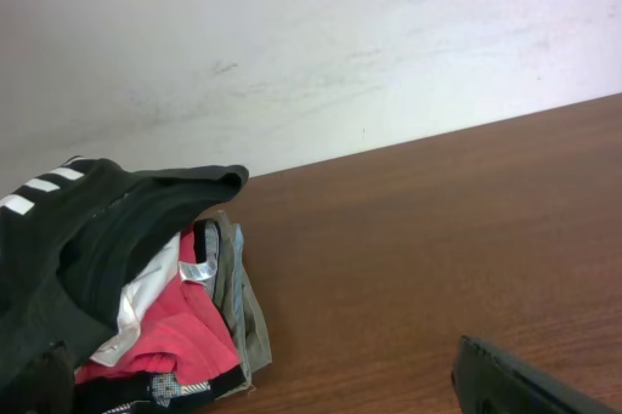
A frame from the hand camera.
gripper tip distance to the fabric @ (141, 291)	193 mm
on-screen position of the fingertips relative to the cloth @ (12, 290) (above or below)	Below
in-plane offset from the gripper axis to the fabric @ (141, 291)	Left by 85 mm, then down by 90 mm
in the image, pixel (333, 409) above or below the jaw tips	Below
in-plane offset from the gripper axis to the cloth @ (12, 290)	Left by 172 mm, then down by 88 mm
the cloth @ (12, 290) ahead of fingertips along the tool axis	146 mm
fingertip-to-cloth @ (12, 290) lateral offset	Left by 172 mm
